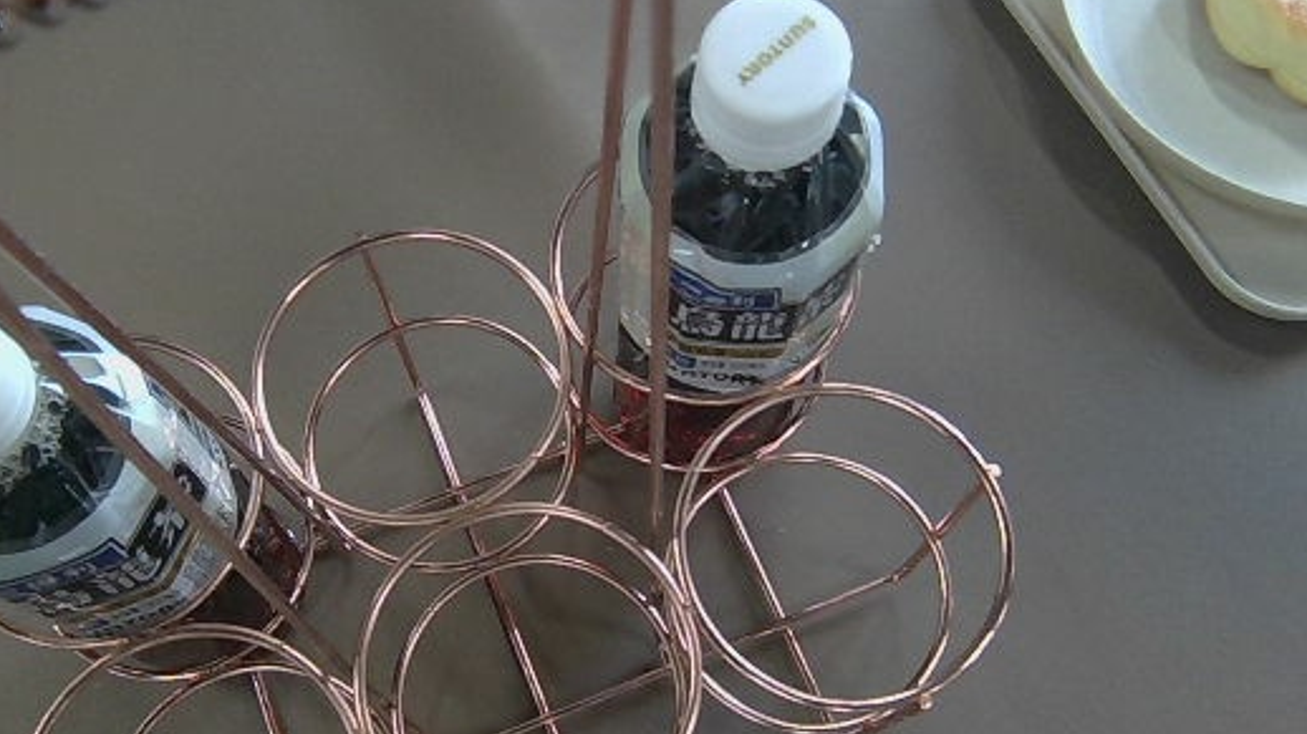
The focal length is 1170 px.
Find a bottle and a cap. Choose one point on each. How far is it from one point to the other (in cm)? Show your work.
Bottle: pixel (778, 150), depth ≈ 23.3 cm
Cap: pixel (773, 66), depth ≈ 22.5 cm
Gap in the image plane ≈ 1.4 cm
Depth gap = 23.3 - 22.5 = 0.8 cm
Straight-line distance = √(gap in the image plane² + depth gap²) = √(1.4² + 0.8²) = 1.6 cm
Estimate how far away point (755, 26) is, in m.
0.23
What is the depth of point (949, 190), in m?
0.46
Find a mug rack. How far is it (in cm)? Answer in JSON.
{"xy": [677, 573], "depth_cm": 30.3}
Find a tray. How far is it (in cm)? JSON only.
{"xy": [1295, 268], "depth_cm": 44.3}
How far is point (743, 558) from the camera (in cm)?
41.7
